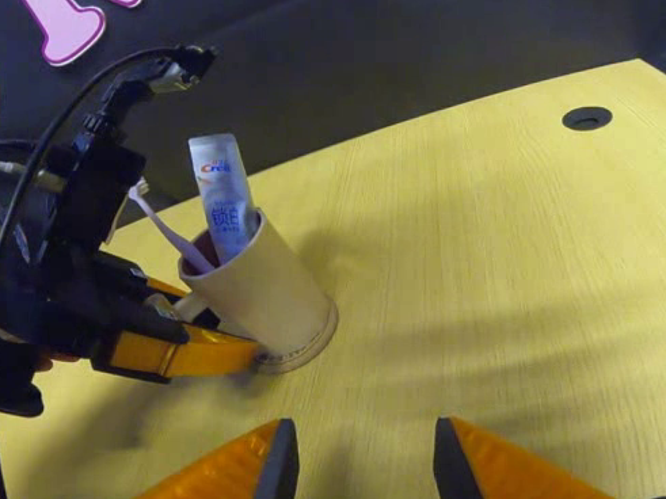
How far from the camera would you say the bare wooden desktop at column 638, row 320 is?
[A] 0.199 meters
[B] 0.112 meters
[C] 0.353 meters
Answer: A
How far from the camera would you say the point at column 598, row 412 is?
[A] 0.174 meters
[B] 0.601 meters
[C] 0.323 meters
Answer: A
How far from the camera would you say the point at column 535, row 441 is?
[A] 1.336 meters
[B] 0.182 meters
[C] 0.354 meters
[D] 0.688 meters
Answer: B
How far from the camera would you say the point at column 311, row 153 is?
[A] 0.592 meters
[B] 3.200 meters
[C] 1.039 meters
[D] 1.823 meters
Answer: A
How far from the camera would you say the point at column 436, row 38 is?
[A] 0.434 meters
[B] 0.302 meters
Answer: A
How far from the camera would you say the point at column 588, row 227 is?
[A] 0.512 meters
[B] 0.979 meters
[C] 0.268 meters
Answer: C
